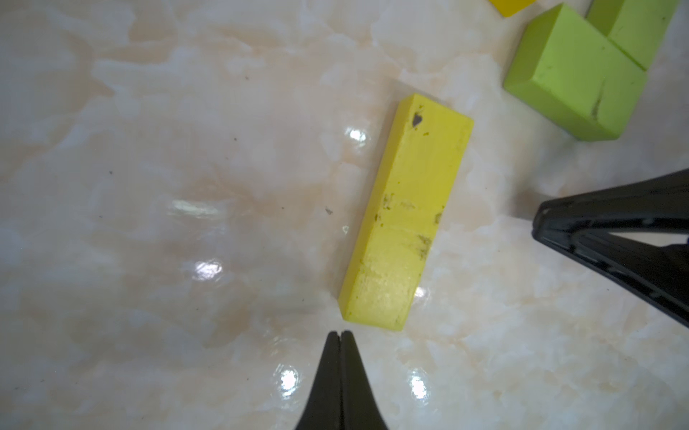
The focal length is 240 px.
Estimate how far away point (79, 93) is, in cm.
7.9
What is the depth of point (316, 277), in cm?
10.8
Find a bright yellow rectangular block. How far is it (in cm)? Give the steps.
Pixel: (431, 132)
Endpoints: (366, 324), (439, 104)
Size in the image = √((439 − 366)² + (324 − 104)²) = 232 px
Actual size ≈ 8.6 cm
Distance from the camera = focal length × actual size ÷ size in the image = 240 × 8.6 ÷ 232 = 8.9 cm
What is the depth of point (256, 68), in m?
0.088
